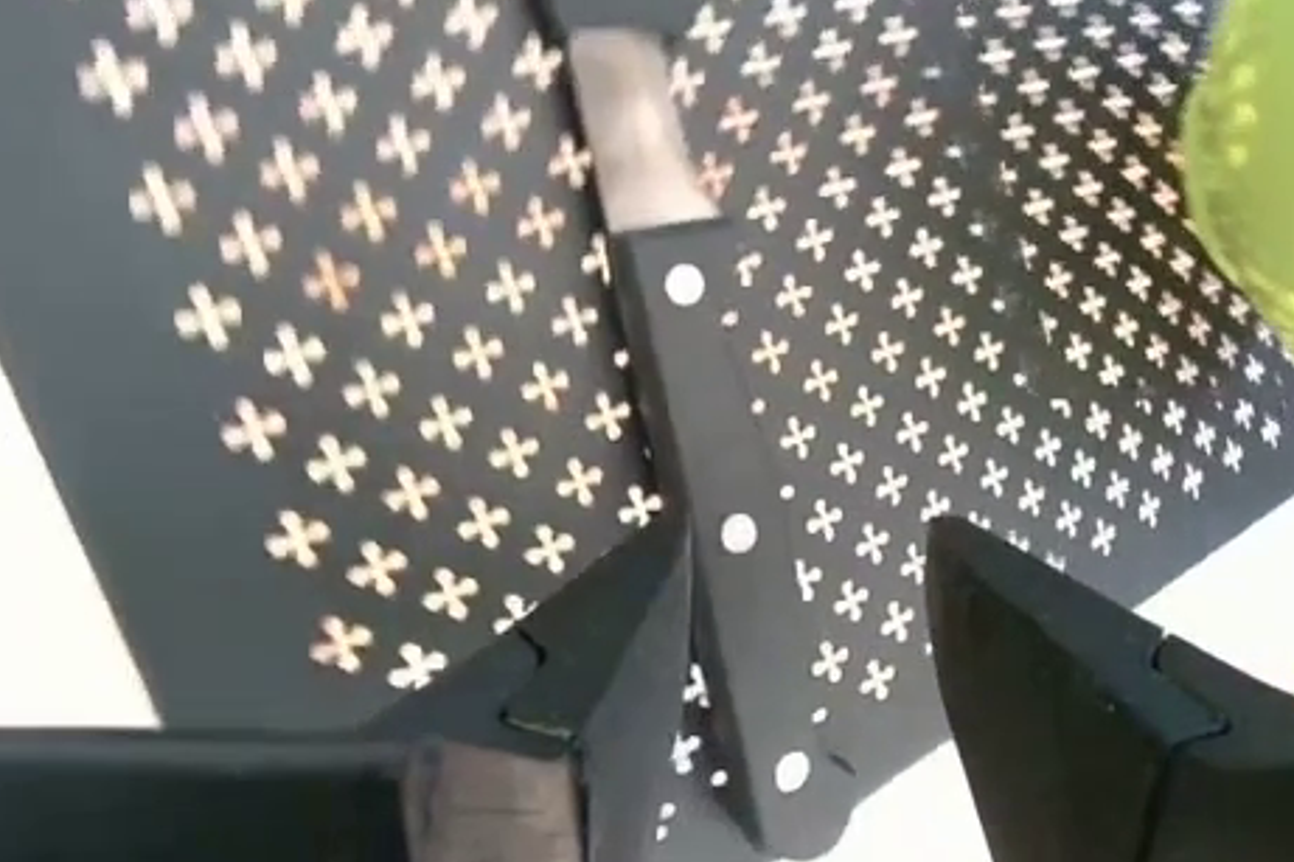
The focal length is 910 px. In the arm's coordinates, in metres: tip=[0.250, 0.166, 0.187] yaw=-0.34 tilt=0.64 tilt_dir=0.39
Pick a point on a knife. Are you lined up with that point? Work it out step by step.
Knife: pixel (711, 543)
Where the gripper would land if it went straight down: (658, 531)
Gap right in the picture ≈ 0.005 m
Gap up in the picture ≈ -0.001 m
Picture right, in the arm's axes = (cos(yaw), sin(yaw)) = (cos(-0.34), sin(-0.34)) = (0.943, -0.333)
Picture up, in the arm's axes = (-sin(yaw), cos(yaw)) = (0.333, 0.943)
Move = gap right · picture right + gap up · picture up = 0.005 · (0.943, -0.333) + (-0.001) · (0.333, 0.943) = (0.004, -0.003) m
Goal = tip + move = (0.250, 0.166) + (0.004, -0.003) = (0.254, 0.163) m
Length of the move = √(0.004² + (-0.003)²) = 0.005 m
Lined up (within 0.02 m)? 0.005 < 0.02, so yes
